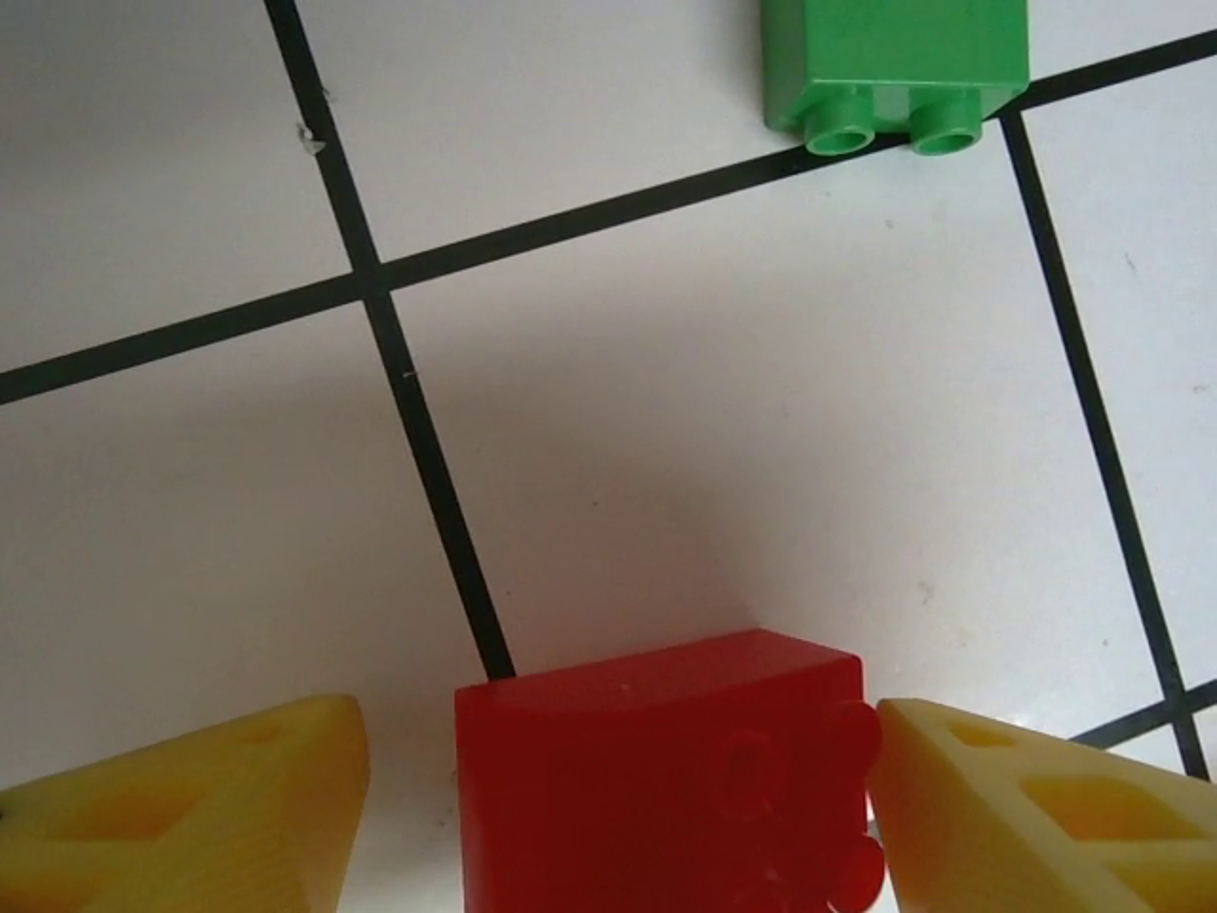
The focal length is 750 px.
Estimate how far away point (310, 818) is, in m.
0.078
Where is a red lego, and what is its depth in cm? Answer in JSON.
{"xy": [656, 782], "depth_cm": 7.9}
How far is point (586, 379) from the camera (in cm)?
10.7
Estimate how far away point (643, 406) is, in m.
0.108
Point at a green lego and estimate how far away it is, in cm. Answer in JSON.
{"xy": [896, 65], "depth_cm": 9.7}
